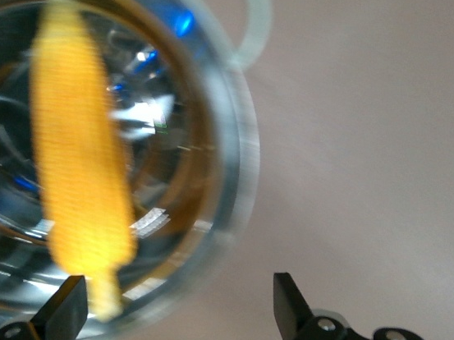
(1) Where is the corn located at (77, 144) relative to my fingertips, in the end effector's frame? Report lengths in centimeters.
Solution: left 7.6 cm, up 6.5 cm, forward 6.7 cm
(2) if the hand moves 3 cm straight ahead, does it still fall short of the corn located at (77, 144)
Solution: yep
